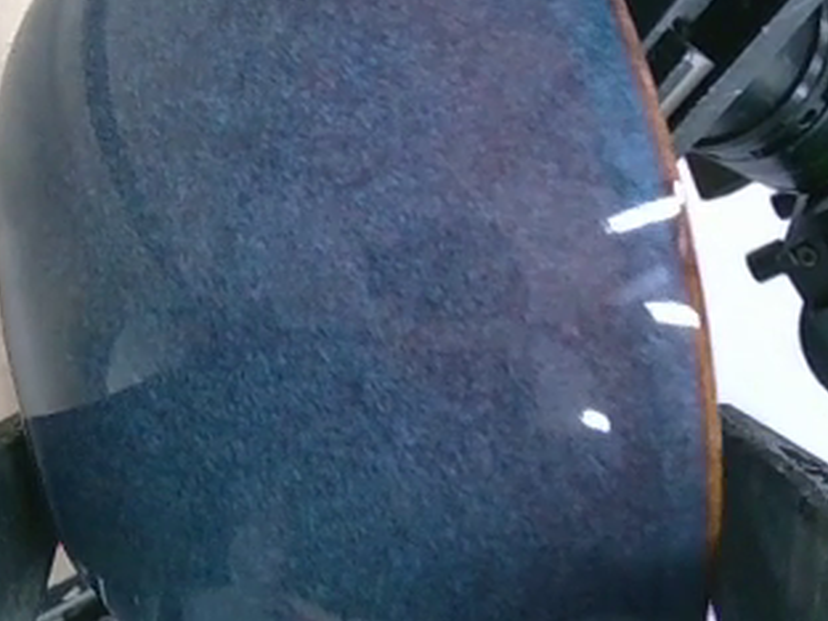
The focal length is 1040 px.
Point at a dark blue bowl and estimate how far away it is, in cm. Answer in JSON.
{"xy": [356, 338], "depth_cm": 9.7}
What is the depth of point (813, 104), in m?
0.27
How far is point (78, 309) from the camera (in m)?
0.10
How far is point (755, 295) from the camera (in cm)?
67.4
